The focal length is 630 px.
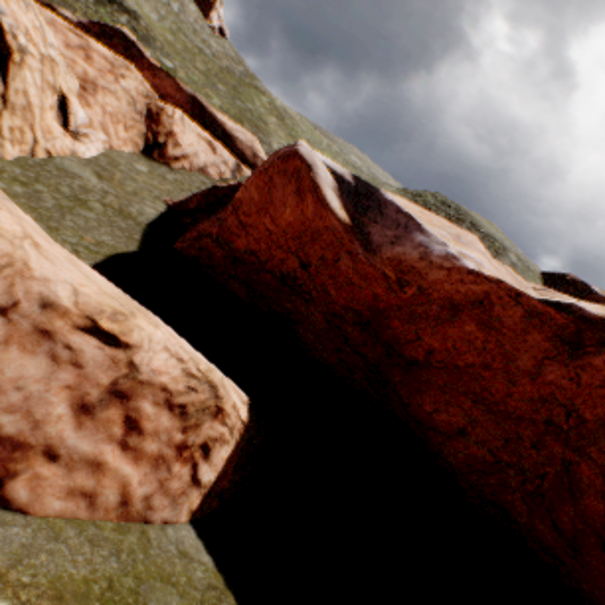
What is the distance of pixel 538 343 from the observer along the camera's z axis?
53.0ft

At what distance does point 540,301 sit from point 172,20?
5701cm

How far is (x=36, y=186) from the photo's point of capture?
830 inches

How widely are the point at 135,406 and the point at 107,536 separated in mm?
2414

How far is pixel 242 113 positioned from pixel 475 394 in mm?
38279

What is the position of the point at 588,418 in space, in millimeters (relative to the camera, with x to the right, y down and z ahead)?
(7047, 2898, 15455)

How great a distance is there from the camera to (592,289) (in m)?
61.7

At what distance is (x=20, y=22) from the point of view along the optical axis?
73.2 ft

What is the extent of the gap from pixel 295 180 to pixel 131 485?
11.6 m

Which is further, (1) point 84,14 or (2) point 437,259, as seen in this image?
(1) point 84,14

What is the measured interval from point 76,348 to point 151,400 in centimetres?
169

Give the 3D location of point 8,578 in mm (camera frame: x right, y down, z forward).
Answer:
(-4231, 3989, 8765)

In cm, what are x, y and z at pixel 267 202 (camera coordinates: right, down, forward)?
(-111, -312, 2067)

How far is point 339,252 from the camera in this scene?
19.1m

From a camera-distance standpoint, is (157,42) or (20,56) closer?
(20,56)

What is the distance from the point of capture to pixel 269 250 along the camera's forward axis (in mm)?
21026

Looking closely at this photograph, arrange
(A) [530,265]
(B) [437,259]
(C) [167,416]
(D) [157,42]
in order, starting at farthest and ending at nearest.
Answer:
1. (A) [530,265]
2. (D) [157,42]
3. (B) [437,259]
4. (C) [167,416]

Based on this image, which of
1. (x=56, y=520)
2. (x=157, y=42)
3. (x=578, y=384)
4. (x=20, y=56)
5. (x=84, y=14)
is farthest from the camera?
(x=157, y=42)

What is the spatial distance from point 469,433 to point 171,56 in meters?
42.9

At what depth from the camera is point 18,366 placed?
34.6 feet

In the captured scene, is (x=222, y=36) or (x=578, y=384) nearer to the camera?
(x=578, y=384)

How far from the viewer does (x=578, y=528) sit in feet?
52.9

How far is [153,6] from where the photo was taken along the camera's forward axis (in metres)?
61.7
